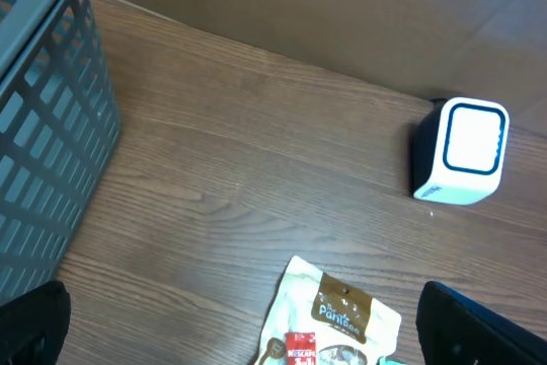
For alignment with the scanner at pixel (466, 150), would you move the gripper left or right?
Right.

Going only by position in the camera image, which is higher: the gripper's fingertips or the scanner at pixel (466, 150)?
The scanner at pixel (466, 150).

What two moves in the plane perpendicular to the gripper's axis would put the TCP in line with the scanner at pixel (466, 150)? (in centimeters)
28.4 cm to the right, 7.0 cm down.

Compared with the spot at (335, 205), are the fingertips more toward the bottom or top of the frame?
Bottom.

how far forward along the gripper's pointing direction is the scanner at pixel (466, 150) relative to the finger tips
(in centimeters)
31.3 cm.

